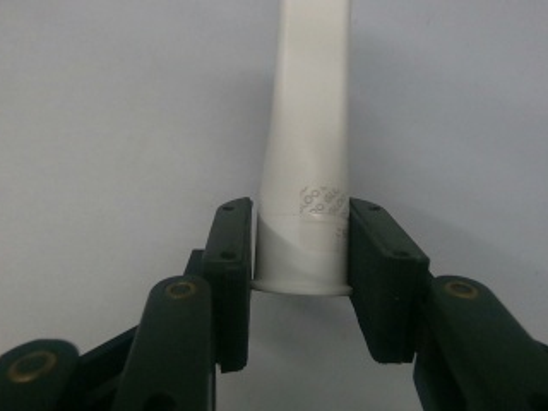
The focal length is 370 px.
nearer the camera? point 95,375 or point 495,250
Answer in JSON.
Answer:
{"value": "point 95,375"}
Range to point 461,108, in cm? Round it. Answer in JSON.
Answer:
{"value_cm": 14}
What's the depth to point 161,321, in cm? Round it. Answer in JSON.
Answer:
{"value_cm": 6}
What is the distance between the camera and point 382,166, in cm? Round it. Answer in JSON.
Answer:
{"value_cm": 13}
